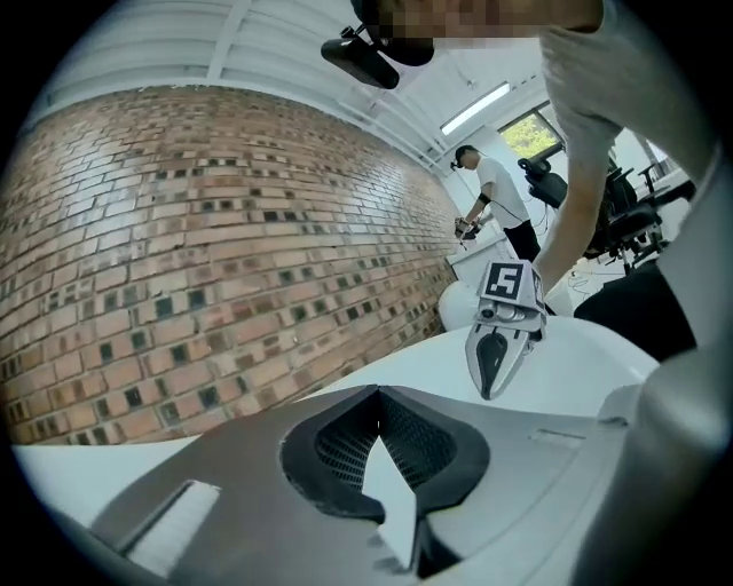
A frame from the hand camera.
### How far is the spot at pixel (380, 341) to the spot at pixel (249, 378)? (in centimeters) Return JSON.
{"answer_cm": 46.6}

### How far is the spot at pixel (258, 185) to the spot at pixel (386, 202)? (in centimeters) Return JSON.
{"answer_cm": 79.6}

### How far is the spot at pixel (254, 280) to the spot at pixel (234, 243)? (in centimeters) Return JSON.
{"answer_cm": 14.0}

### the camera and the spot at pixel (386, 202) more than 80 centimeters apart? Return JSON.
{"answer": true}

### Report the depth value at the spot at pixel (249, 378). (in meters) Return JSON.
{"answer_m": 0.365}

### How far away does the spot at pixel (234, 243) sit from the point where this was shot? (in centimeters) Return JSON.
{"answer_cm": 43.7}

